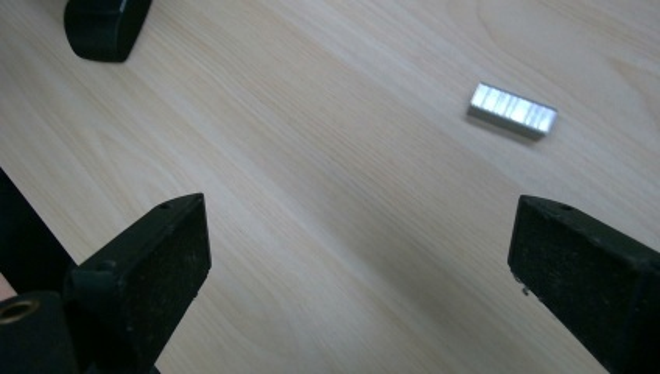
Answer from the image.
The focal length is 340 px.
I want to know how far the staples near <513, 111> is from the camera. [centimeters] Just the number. 14.7
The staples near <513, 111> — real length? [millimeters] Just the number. 34
